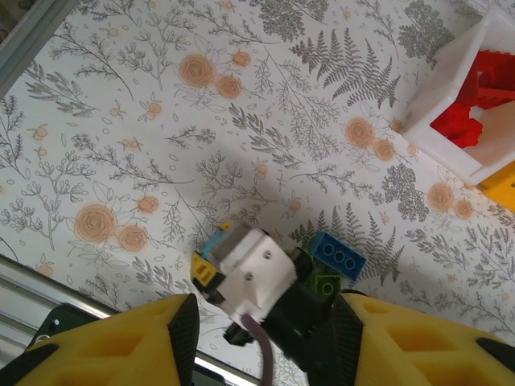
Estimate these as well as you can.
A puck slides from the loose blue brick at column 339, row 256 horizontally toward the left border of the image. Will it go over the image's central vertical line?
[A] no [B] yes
[B]
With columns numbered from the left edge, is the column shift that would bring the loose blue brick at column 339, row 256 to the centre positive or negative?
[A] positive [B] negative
[B]
